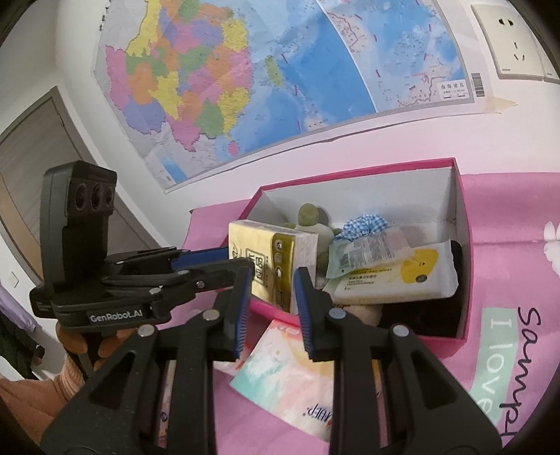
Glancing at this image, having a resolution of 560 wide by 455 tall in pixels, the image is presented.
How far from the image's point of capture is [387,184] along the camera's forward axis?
22.4 centimetres

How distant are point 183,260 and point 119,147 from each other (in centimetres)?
93.7

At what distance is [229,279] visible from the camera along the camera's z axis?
0.136m

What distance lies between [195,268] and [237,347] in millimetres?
72

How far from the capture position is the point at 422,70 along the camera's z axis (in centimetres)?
14.7

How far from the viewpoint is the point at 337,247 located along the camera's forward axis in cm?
25.7

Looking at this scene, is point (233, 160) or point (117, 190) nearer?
point (233, 160)

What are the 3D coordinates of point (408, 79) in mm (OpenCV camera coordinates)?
(152, -158, 164)

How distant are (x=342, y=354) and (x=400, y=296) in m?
0.121

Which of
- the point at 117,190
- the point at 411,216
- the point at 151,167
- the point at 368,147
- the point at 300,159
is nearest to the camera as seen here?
the point at 411,216

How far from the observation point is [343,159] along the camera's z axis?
0.296 meters

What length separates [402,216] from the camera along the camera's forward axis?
244 mm

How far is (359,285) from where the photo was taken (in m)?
0.181

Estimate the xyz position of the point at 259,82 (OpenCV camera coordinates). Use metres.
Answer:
(-0.018, -0.203, 0.268)

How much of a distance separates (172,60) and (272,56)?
9.03 inches

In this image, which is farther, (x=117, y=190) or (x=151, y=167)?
(x=117, y=190)

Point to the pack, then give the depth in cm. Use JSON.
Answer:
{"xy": [270, 259], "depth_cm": 13.2}

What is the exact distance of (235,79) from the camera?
0.927ft
